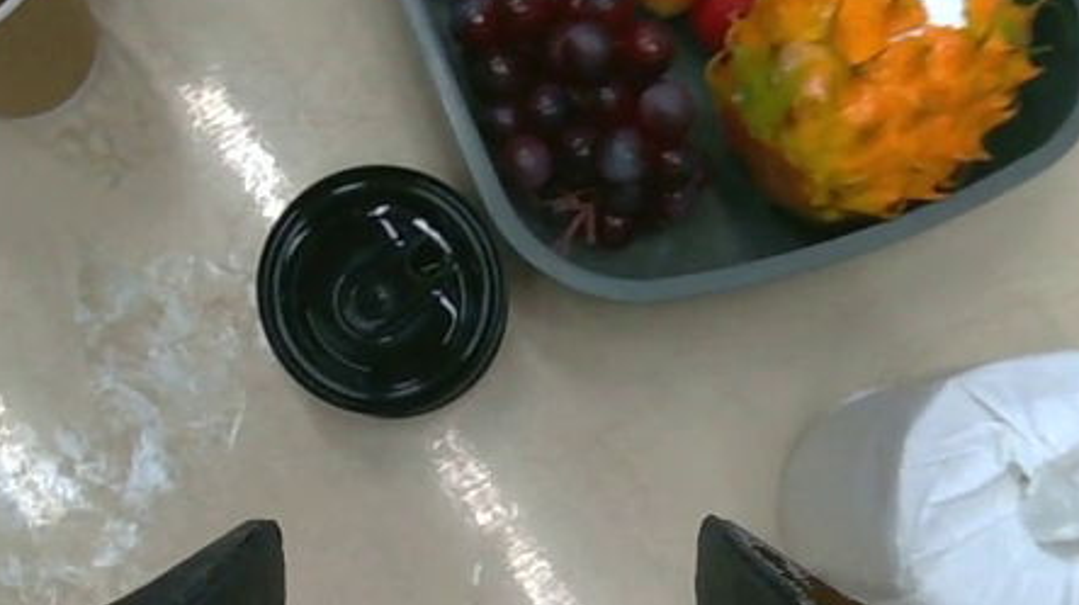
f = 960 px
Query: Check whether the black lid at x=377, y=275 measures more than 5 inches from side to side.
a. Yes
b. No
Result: b
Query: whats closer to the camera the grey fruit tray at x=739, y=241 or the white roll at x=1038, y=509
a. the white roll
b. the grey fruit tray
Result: a
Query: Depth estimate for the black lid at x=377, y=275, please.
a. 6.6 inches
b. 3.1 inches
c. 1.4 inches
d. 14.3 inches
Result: d
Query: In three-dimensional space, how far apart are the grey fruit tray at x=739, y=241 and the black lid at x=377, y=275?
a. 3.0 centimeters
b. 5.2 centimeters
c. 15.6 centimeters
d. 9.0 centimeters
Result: c
